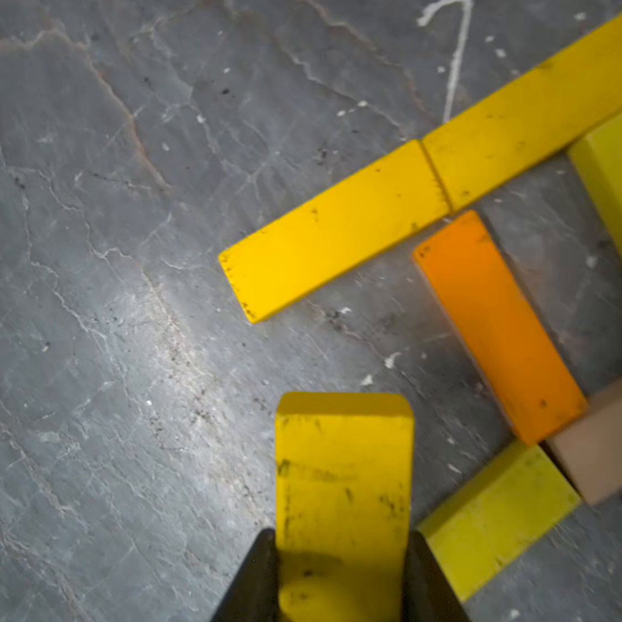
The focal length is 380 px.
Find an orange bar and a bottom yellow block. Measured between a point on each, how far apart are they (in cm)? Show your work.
Orange bar: at (469, 275), depth ≈ 14.8 cm
Bottom yellow block: at (502, 510), depth ≈ 15.2 cm
Offset in the image plane ≈ 8.9 cm
Depth offset = 15.2 - 14.8 = 0.4 cm
Distance = √(offset in the image plane² + depth offset²) = √(8.9² + 0.4²) = 8.9 cm
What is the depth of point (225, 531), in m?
0.169
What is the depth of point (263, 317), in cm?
15.2
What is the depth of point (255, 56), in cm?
16.0
